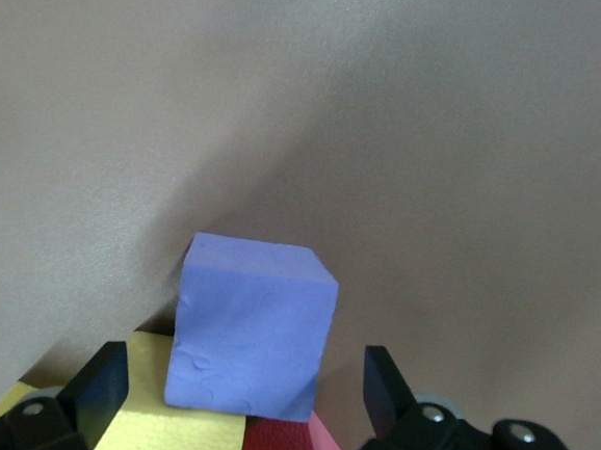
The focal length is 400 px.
Query: Which gripper-frame move puts the fingers right at the purple block seen at (246, 326)? (Unit: centimetres)
Result: right 0.1 centimeters, then up 2.0 centimeters, then back 0.7 centimeters
